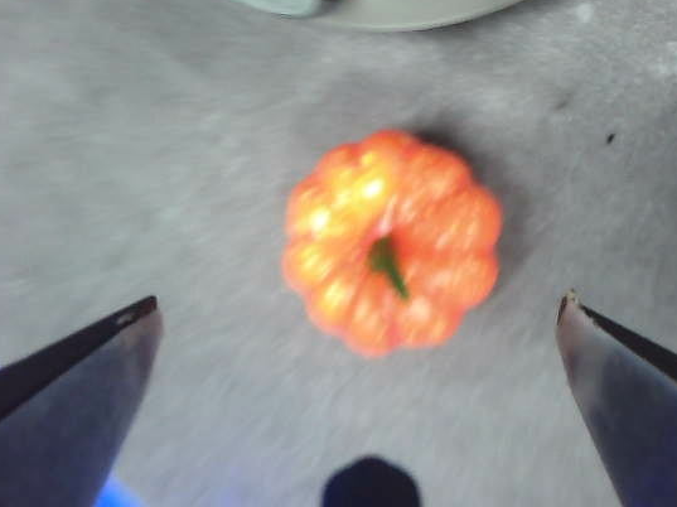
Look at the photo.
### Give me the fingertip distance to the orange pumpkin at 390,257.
0.068 meters

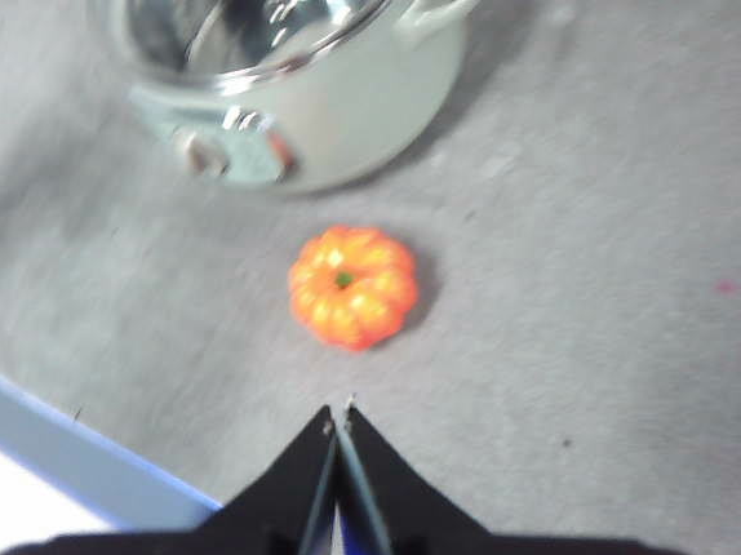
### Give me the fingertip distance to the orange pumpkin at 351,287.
0.232 meters

